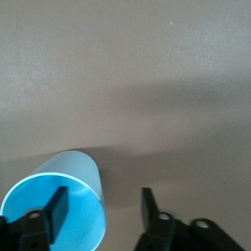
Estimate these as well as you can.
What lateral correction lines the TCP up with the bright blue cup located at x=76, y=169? Left: 0.9 inches
